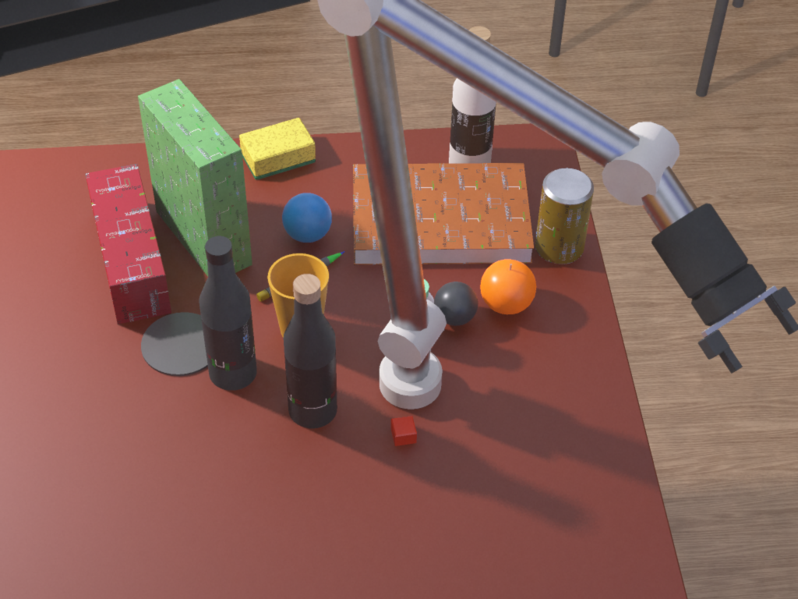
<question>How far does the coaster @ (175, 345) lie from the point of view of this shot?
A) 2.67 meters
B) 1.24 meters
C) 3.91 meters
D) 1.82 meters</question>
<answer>D</answer>
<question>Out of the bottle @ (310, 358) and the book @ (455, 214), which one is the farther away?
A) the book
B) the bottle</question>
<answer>A</answer>
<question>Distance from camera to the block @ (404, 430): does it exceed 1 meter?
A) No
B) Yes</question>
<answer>B</answer>
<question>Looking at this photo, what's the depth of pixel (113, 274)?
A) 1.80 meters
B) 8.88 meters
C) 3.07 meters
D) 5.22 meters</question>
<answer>A</answer>
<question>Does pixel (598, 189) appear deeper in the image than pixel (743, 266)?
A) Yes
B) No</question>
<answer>A</answer>
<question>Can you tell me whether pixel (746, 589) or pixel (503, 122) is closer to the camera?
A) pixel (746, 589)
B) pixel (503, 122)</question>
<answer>A</answer>
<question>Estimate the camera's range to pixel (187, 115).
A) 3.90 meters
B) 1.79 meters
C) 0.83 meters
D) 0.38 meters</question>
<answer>B</answer>
